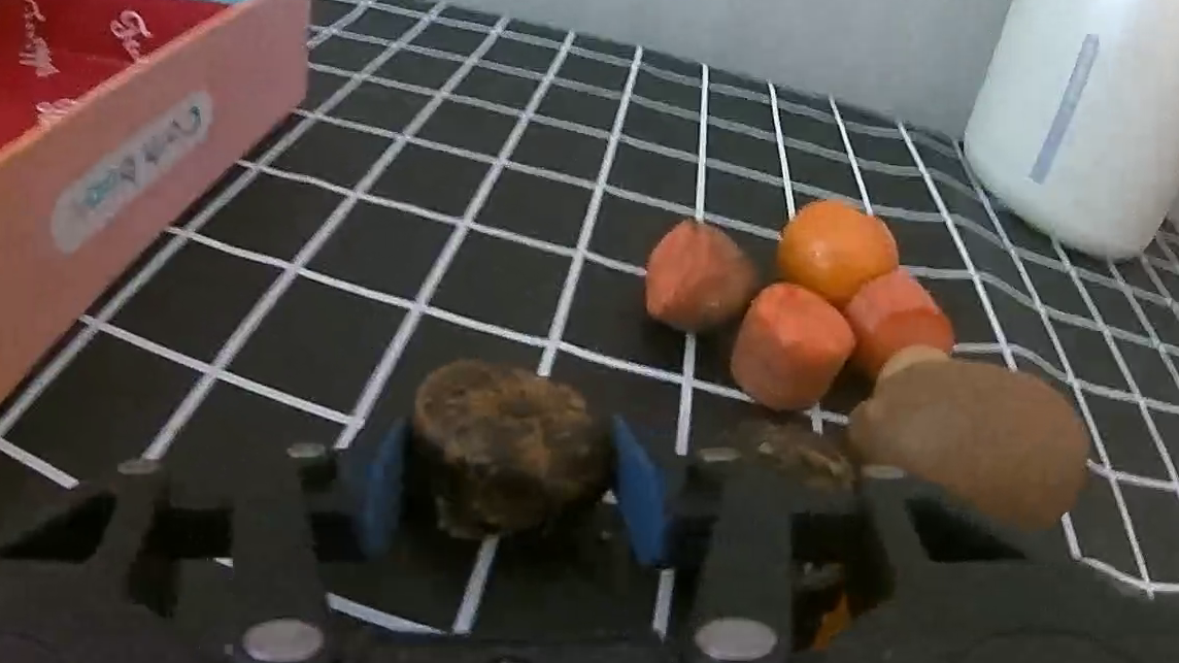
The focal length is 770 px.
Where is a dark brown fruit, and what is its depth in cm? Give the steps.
Position in the image: (510, 448)
Endpoints: (421, 456), (606, 429)
Span in the image = √((606 − 421)² + (456 − 429)²) = 187 px
Actual span ≈ 3.2 cm
Depth = focal length × actual span ÷ span in the image = 770 × 3.2 ÷ 187 = 13.2 cm
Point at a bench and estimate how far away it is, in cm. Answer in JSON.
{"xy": [428, 179], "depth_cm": 26.5}
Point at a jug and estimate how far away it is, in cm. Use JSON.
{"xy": [1118, 56], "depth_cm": 25.9}
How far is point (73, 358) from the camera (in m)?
0.17
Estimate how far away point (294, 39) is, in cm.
27.1
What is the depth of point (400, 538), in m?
0.15
